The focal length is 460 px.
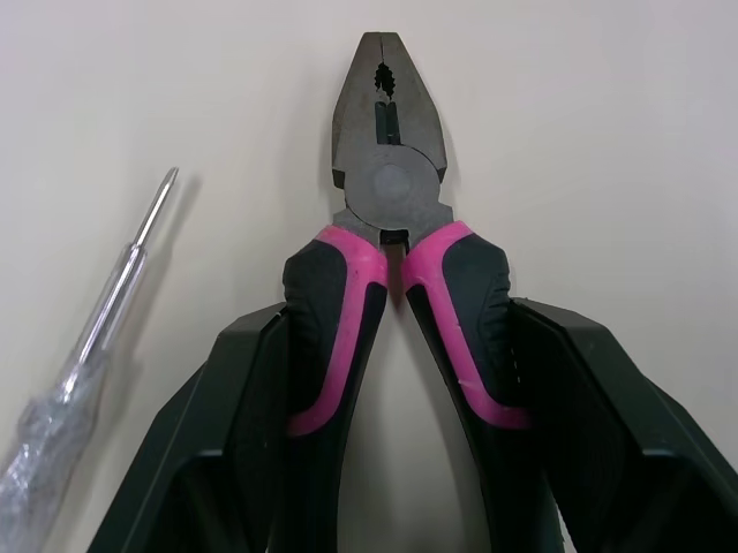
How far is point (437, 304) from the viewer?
87 mm

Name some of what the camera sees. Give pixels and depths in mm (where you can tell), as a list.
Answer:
- clear-handled screwdriver [69, 392]
- pink-and-black pliers [392, 196]: 99 mm

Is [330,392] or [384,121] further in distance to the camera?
[384,121]

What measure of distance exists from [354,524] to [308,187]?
3.22 inches

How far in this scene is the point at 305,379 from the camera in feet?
0.275

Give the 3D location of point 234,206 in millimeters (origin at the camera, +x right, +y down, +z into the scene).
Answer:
(-35, -18, 120)

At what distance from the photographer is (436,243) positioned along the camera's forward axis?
3.66 inches

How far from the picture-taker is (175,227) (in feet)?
0.388

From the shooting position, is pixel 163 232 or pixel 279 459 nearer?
pixel 279 459

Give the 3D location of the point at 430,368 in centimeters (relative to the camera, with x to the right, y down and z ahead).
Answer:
(1.4, 2.1, 10.2)

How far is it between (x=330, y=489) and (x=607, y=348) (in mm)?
52

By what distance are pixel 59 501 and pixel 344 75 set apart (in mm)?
125

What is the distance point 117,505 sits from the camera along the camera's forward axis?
0.054 m

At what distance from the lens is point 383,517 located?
94 mm

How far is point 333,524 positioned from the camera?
8.0 centimetres

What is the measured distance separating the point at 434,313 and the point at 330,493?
0.038m

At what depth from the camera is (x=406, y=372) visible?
102 millimetres
